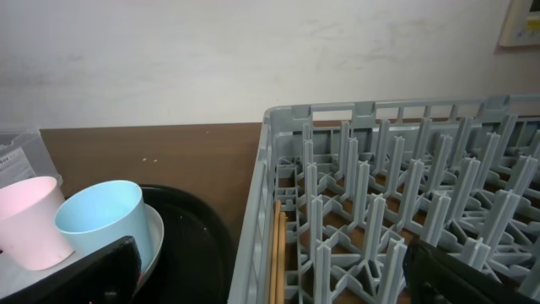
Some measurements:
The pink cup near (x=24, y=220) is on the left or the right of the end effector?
Hmm, left.
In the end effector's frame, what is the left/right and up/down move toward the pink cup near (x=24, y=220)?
It's 23.2 centimeters left and 9.6 centimeters down in the gripper's frame.
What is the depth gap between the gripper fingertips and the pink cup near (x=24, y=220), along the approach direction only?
Close to 13.4 centimeters.
